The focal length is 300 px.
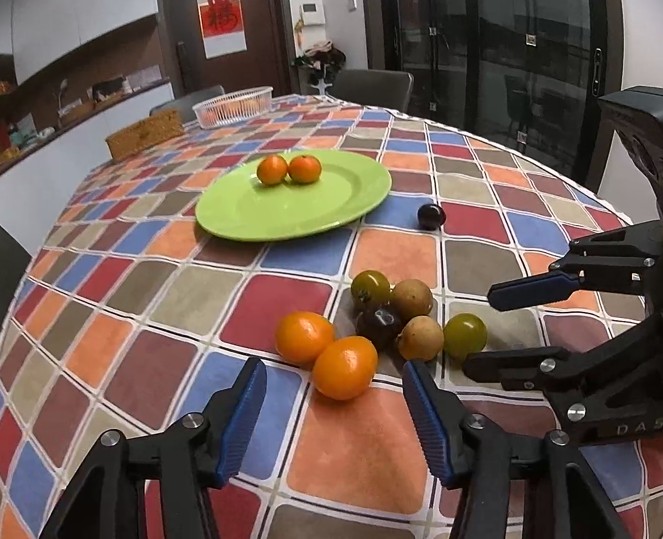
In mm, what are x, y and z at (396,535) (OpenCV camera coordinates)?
(30, 122, 94)

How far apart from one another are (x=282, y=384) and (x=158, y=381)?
91 mm

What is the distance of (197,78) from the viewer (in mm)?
1789

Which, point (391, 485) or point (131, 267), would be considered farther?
point (131, 267)

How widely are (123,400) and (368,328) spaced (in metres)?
0.177

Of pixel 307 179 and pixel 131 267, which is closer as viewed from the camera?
pixel 131 267

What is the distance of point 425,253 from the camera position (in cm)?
24.3

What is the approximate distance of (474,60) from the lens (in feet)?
3.659

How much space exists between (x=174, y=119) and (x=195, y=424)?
98.1cm

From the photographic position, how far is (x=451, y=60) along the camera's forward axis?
4.134ft

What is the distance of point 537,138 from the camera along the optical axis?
1.049 metres

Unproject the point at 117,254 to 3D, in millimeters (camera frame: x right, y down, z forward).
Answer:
(-263, -22, 298)

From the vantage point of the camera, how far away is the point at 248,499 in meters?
0.113

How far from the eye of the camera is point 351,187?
13.17 inches

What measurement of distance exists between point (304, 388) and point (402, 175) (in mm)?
300

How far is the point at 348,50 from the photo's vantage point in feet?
5.805

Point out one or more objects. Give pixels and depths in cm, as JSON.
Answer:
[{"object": "lone dark fruit", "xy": [430, 215], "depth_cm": 25.7}, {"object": "white basket", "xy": [232, 106], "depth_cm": 75.6}, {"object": "green plate", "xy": [288, 210], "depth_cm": 30.7}, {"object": "woven box", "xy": [144, 133], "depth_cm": 72.7}]

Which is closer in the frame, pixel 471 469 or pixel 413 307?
pixel 471 469
